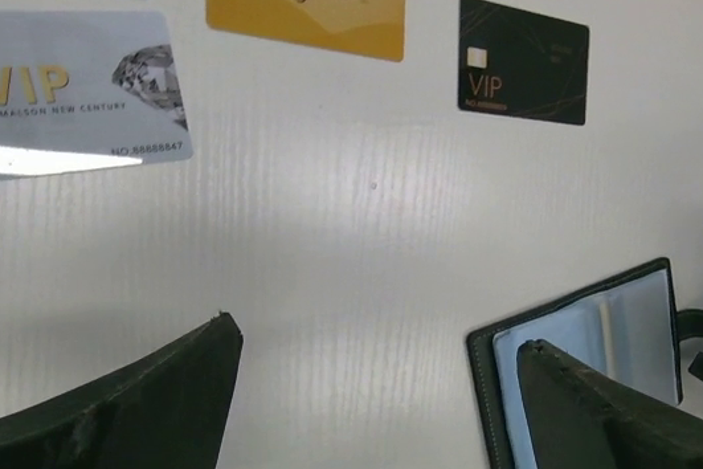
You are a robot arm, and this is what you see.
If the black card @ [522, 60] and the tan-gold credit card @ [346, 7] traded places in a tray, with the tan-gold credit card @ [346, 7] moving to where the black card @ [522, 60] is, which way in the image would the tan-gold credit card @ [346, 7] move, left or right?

right

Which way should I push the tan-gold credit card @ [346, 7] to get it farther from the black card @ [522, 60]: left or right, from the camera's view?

left

